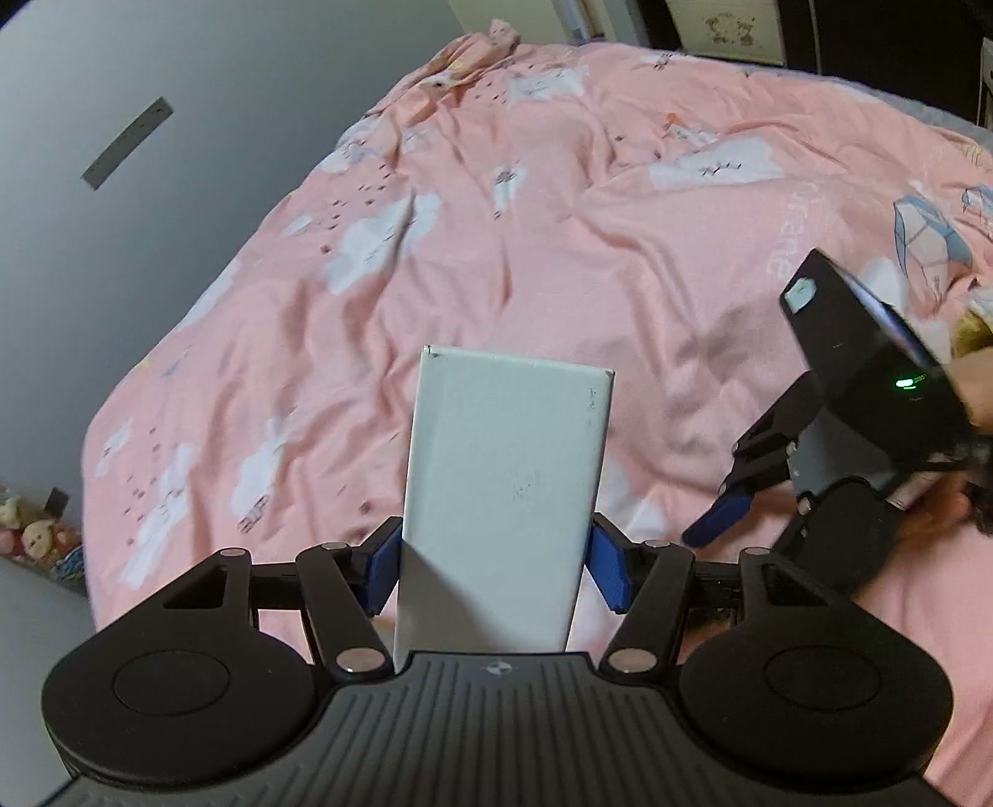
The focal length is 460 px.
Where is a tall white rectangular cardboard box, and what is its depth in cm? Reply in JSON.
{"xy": [503, 490], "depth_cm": 12.2}
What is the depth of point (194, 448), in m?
0.473
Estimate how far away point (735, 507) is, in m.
0.210
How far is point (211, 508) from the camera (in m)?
0.423
